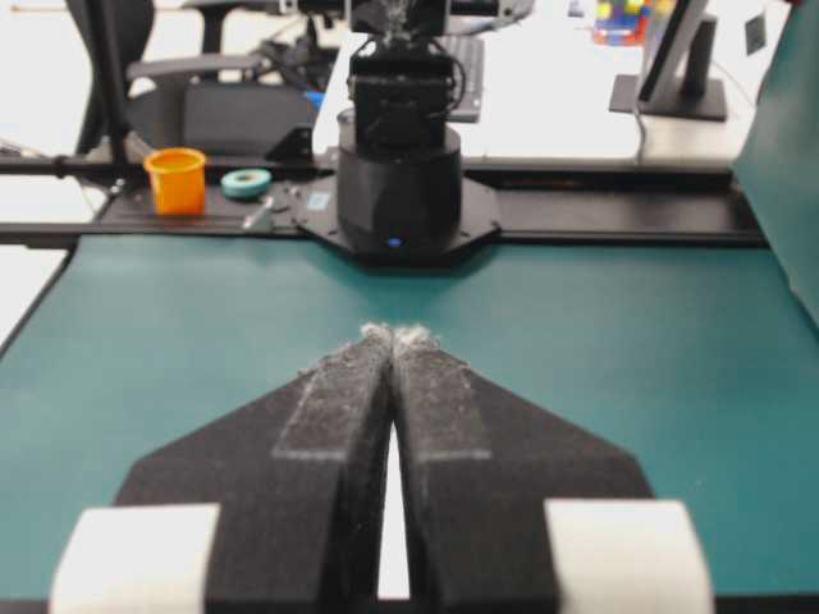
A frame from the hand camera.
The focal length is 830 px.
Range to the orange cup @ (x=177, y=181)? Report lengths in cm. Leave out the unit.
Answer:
87.0
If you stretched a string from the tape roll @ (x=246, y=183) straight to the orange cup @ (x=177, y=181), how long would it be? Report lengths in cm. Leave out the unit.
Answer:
8.2
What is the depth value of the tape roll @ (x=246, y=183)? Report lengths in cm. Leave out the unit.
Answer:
92.2
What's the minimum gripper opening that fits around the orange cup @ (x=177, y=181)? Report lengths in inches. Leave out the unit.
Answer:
2.2
